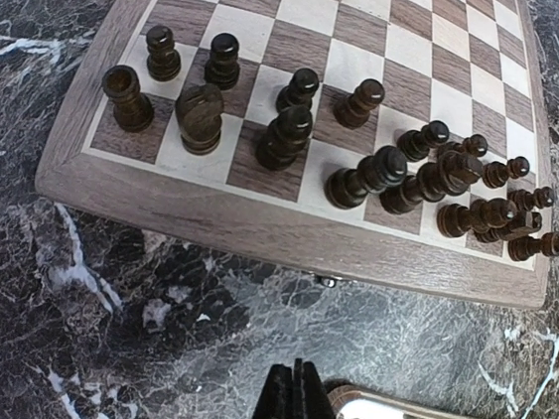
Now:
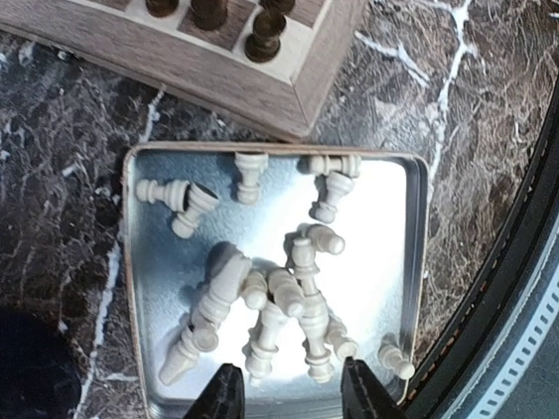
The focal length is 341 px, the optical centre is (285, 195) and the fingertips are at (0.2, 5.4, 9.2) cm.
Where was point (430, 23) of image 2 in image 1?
[537, 357]
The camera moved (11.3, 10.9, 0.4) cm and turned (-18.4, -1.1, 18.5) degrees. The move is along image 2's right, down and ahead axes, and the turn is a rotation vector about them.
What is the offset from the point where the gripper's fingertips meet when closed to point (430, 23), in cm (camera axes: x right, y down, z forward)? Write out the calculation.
In image 1: (537, 357)
Lens distortion: too large to triangulate
Depth by eye ≈ 19.7 cm
Right of the camera ≈ 9.9 cm
Down from the camera ≈ -11.7 cm
From the fingertips = (right, down, depth) − fingertips = (9.9, -11.7, 19.7) − (0.2, 5.4, 9.2) = (9.7, -17.1, 10.5) cm
Between the fingers? no
